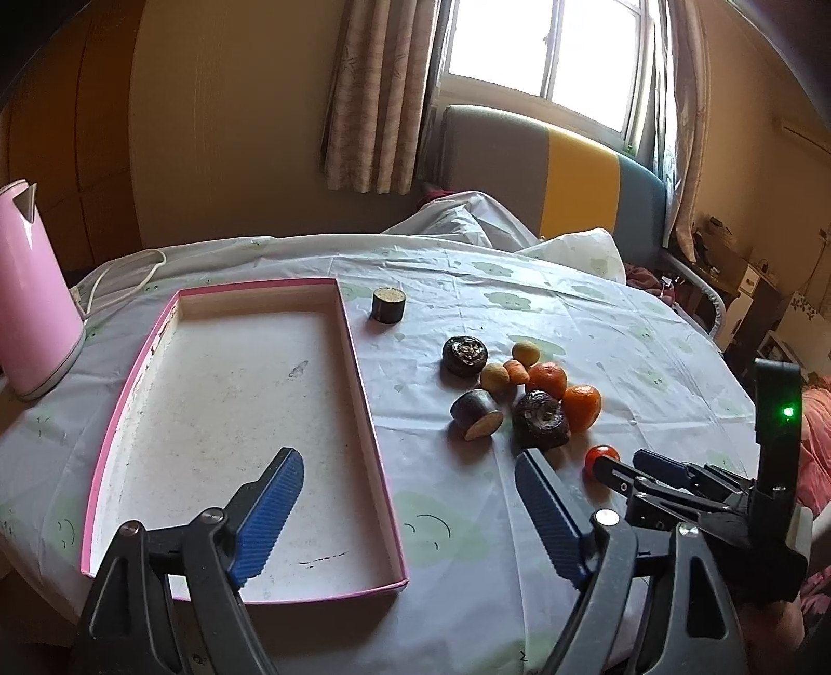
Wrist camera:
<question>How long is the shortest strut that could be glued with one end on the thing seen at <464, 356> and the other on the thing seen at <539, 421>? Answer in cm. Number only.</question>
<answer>5.2</answer>
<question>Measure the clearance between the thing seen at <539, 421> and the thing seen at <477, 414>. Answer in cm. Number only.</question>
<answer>1.0</answer>
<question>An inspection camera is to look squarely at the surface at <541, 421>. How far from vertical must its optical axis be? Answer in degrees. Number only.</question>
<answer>13</answer>
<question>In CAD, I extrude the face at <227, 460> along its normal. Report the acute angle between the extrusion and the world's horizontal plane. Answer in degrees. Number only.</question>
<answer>89</answer>
